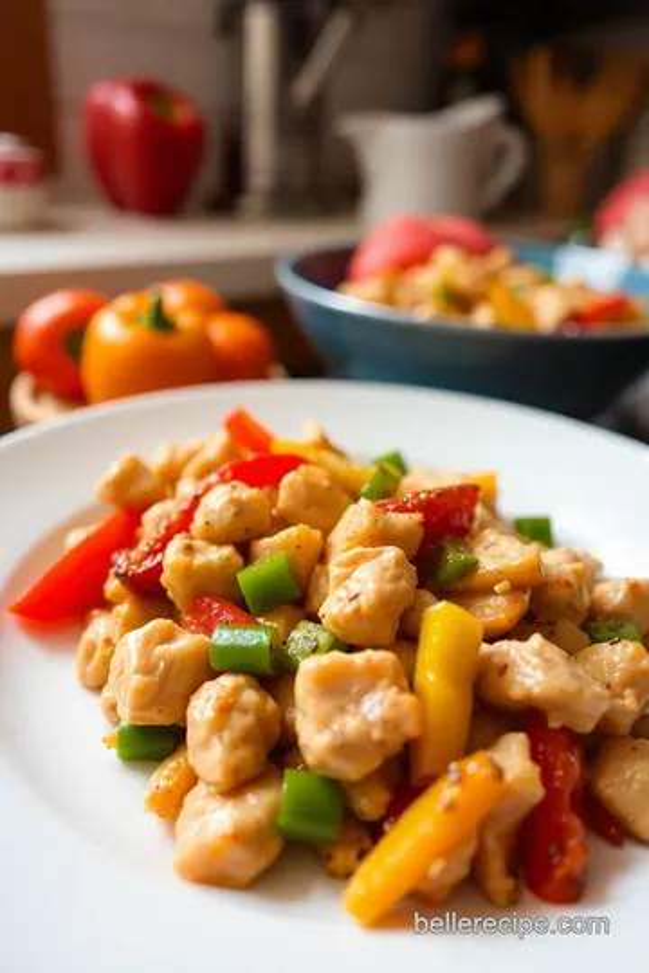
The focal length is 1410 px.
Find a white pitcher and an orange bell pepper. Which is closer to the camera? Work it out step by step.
White pitcher: pixel (437, 159), depth ≈ 115.1 cm
Orange bell pepper: pixel (145, 348), depth ≈ 74.9 cm
Comparison: 74.9 < 115.1
Closer: orange bell pepper
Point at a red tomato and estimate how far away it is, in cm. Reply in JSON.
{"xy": [56, 339], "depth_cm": 78.9}
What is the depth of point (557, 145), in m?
1.410
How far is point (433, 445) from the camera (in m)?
0.694
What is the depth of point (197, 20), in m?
1.305
